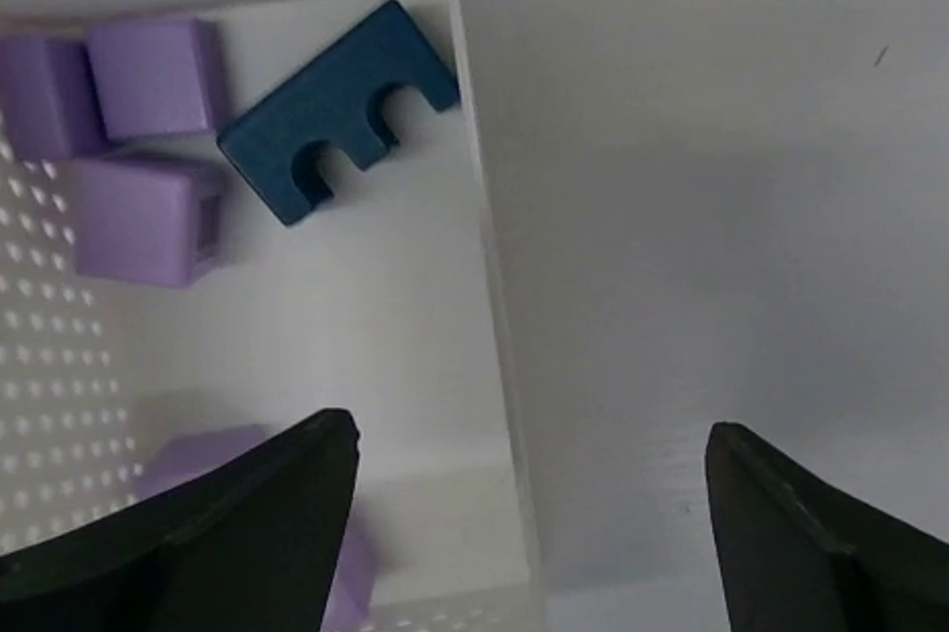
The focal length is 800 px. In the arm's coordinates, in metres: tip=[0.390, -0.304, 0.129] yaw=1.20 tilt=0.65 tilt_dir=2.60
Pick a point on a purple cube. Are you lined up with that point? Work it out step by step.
Purple cube: at (158, 68)
Spot straight below the gripper: (496, 312)
Gap right in the image ≈ -0.096 m
Gap up in the image ≈ 0.072 m
Image right, in the arm's axes = (cos(yaw), sin(yaw)) = (cos(1.20), sin(1.20)) = (0.362, 0.932)
Image up, in the arm's axes = (-sin(yaw), cos(yaw)) = (-0.932, 0.362)
Move = gap right × image right + gap up × image up = -0.096 × (0.362, 0.932) + 0.072 × (-0.932, 0.362) = (-0.102, -0.063) m
Target = tip + move = (0.390, -0.304) + (-0.102, -0.063) = (0.288, -0.367) m
Length of the move = √((-0.102)² + (-0.063)²) = 0.120 m
Lined up (within 0.02 m)? 0.120 ≥ 0.02, so no
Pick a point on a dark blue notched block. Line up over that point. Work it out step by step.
Dark blue notched block: at (325, 104)
Spot straight below the gripper: (496, 312)
Gap right in the image ≈ -0.048 m
Gap up in the image ≈ 0.063 m
Image right, in the arm's axes = (cos(yaw), sin(yaw)) = (cos(1.20), sin(1.20)) = (0.362, 0.932)
Image up, in the arm's axes = (-sin(yaw), cos(yaw)) = (-0.932, 0.362)
Move = gap right × image right + gap up × image up = -0.048 × (0.362, 0.932) + 0.063 × (-0.932, 0.362) = (-0.076, -0.022) m
Target = tip + move = (0.390, -0.304) + (-0.076, -0.022) = (0.314, -0.326) m
Length of the move = √((-0.076)² + (-0.022)²) = 0.079 m
Already lined up (within 0.02 m)? 0.079 ≥ 0.02, so no
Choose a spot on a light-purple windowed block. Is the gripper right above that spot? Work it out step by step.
Light-purple windowed block: at (43, 90)
Spot straight below the gripper: (496, 312)
Gap right in the image ≈ -0.122 m
Gap up in the image ≈ 0.065 m
Image right, in the arm's axes = (cos(yaw), sin(yaw)) = (cos(1.20), sin(1.20)) = (0.362, 0.932)
Image up, in the arm's axes = (-sin(yaw), cos(yaw)) = (-0.932, 0.362)
Move = gap right × image right + gap up × image up = -0.122 × (0.362, 0.932) + 0.065 × (-0.932, 0.362) = (-0.105, -0.090) m
Target = tip + move = (0.390, -0.304) + (-0.105, -0.090) = (0.285, -0.394) m
Length of the move = √((-0.105)² + (-0.090)²) = 0.138 m
Lined up (within 0.02 m)? 0.138 ≥ 0.02, so no
